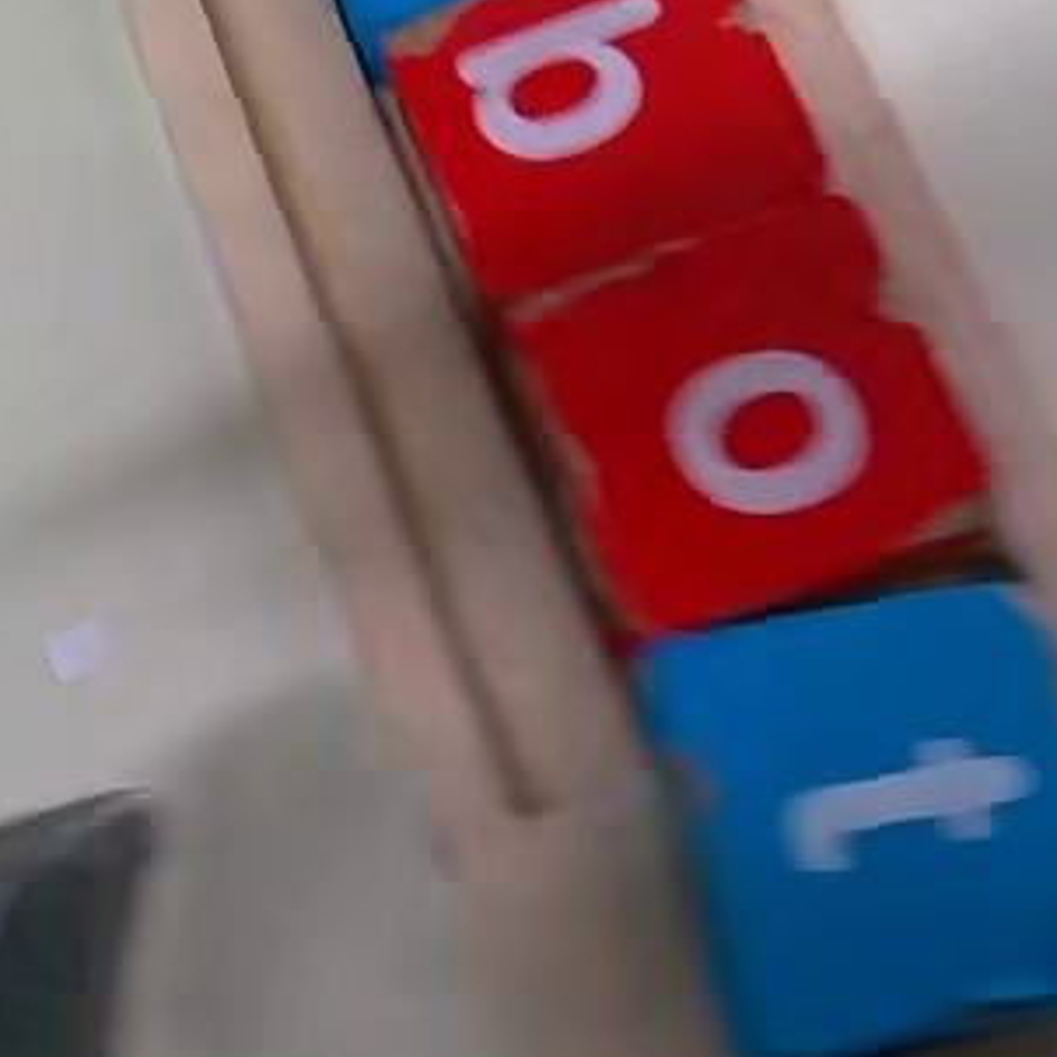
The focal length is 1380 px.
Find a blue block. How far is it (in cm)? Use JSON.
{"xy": [911, 834], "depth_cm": 9.1}
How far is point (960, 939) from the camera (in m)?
0.089
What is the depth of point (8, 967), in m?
0.073
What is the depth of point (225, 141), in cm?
12.3
